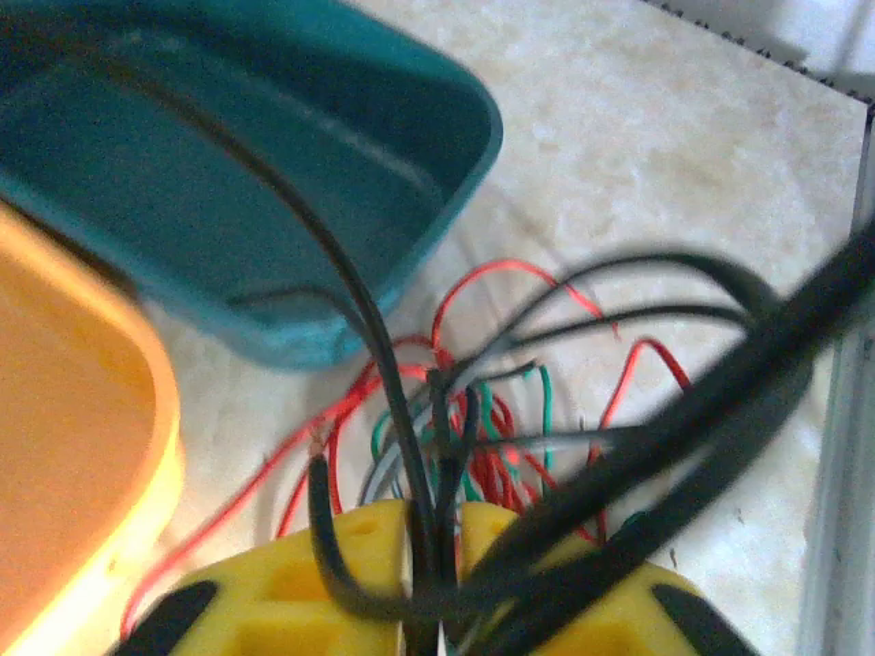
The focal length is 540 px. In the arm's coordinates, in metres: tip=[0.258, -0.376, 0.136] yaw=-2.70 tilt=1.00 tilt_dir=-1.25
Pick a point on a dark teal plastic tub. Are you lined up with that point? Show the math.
Dark teal plastic tub: at (378, 126)
Spot straight below the gripper: (371, 589)
Error right in the picture ≈ -0.012 m
Error up in the picture ≈ 0.222 m
Picture right, in the arm's axes = (cos(yaw), sin(yaw)) = (cos(-2.70), sin(-2.70)) = (-0.904, -0.427)
Picture up, in the arm's axes = (-sin(yaw), cos(yaw)) = (0.427, -0.904)
Move = error right · picture right + error up · picture up = -0.012 · (-0.904, -0.427) + 0.222 · (0.427, -0.904) = (0.106, -0.196) m
Goal = tip + move = (0.258, -0.376) + (0.106, -0.196) = (0.364, -0.572) m
Distance to move = √(0.106² + (-0.196)²) = 0.223 m
Lined up (within 0.02 m)? 0.223 ≥ 0.02, so no
